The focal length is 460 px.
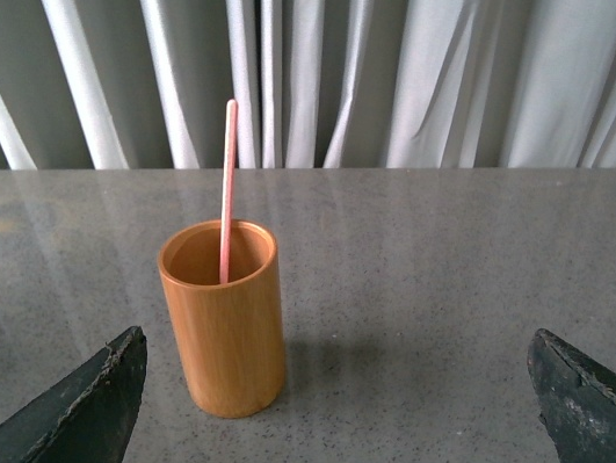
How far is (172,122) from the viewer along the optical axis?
67.4cm

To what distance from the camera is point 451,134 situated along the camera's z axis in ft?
2.196

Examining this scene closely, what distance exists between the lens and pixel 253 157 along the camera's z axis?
2.316 ft

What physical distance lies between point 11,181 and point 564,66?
800 mm

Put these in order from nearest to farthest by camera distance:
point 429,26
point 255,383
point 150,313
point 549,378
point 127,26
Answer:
point 549,378, point 255,383, point 150,313, point 429,26, point 127,26

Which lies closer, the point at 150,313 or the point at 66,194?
the point at 150,313

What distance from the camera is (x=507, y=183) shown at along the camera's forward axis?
664 millimetres

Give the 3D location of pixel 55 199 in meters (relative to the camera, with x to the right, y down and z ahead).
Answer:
(-0.356, -0.046, 0.640)

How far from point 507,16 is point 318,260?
0.404 metres

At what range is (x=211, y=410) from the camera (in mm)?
351

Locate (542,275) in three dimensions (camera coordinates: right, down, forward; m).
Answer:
(0.249, 0.047, 0.492)

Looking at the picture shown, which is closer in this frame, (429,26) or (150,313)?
(150,313)

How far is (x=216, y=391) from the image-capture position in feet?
1.100

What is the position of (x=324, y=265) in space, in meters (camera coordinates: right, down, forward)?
(0.018, 0.037, 0.509)

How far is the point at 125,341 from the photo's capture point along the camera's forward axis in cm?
8.9

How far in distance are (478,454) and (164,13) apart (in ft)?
1.944

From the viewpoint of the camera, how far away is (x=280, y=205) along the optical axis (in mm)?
617

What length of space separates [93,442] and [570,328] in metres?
0.451

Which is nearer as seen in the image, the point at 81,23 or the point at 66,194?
the point at 81,23

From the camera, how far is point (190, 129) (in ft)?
2.225

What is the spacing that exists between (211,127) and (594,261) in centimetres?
53.7

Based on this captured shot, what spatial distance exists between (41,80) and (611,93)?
0.811m

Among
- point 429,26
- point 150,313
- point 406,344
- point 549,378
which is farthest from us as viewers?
point 429,26
